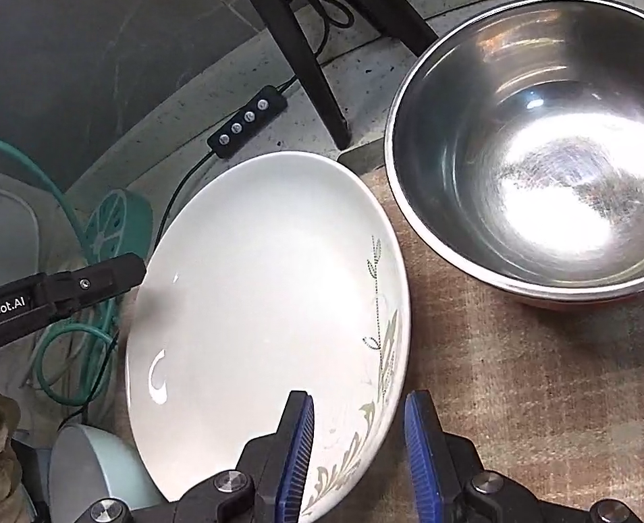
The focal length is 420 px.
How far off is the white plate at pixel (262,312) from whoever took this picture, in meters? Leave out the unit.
0.207
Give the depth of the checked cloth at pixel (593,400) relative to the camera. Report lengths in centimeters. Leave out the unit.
11.3
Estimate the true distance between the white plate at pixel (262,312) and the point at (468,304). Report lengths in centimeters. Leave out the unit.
10.3
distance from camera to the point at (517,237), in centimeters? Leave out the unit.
13.5
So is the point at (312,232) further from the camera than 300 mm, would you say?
no
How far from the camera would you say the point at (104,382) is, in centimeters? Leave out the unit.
35.4
